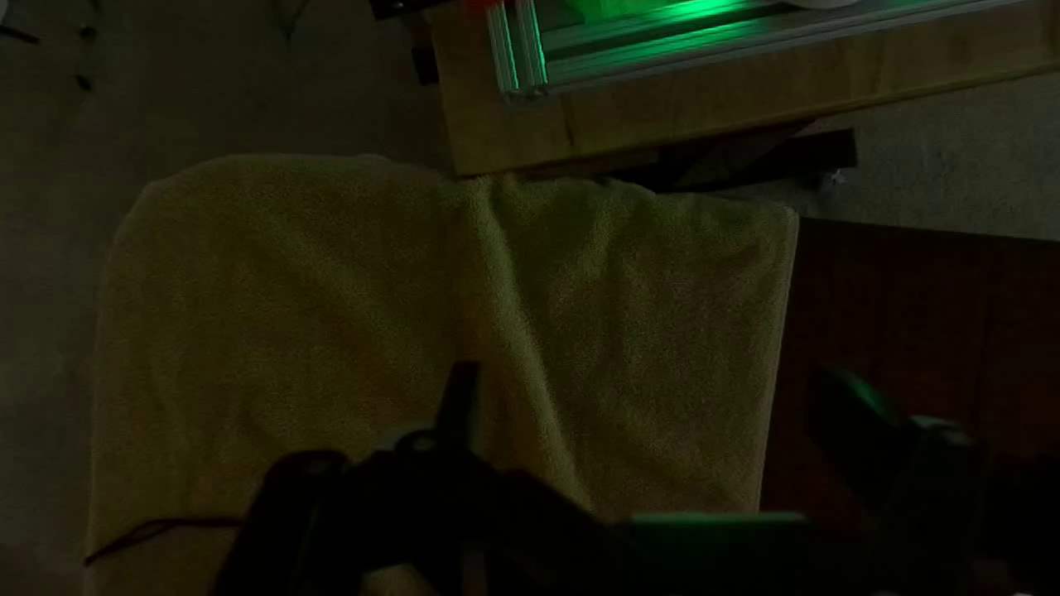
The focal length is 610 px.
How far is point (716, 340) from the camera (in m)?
0.50
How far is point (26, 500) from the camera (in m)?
1.33
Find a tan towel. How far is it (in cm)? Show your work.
Location: (654, 331)
Edge pixels: (96, 354), (778, 354)
Apparent span = 778 - 96 = 682 px
True span ≈ 56.5 cm
Distance from the camera = focal length * true span / apparent span = 610 * 56.5 / 682 = 50.5 cm
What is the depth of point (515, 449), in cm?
50.1
